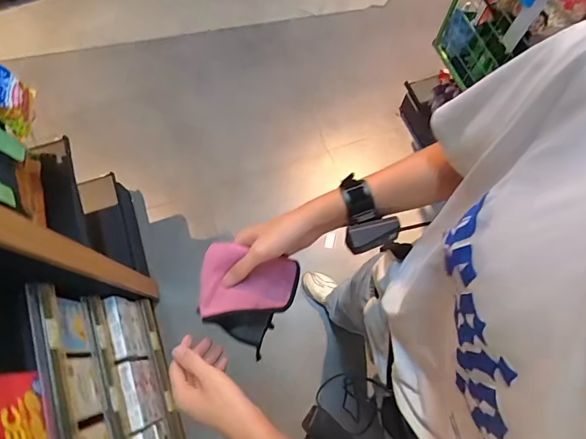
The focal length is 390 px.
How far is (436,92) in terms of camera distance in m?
1.559

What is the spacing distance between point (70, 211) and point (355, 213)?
116.5 centimetres

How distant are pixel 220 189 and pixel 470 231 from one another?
1.795 metres

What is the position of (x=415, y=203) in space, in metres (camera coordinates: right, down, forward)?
(0.161, -0.021, 0.514)

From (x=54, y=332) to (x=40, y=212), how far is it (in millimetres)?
380

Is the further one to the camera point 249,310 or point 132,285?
point 132,285

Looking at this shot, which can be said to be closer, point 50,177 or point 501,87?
point 501,87

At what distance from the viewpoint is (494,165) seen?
332 mm

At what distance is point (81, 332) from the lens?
108.3 centimetres

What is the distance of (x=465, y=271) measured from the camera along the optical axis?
1.107ft

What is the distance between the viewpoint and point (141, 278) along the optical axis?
142.1 centimetres

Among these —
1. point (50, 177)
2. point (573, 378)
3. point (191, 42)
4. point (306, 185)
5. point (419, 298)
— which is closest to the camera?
point (573, 378)

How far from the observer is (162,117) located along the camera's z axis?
181.0cm

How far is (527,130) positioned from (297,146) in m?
1.794

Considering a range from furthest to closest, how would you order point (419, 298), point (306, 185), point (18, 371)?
point (306, 185), point (18, 371), point (419, 298)

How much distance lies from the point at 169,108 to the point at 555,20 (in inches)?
58.27

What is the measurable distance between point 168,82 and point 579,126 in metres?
1.791

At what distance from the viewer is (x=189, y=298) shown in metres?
1.676

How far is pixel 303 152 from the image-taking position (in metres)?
2.054

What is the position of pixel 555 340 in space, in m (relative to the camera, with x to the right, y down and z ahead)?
(0.158, 0.073, 0.237)

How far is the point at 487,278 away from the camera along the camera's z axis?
30.0 centimetres

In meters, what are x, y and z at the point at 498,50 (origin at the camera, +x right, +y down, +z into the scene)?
(0.622, -0.513, 1.186)

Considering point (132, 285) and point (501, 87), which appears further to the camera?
point (132, 285)
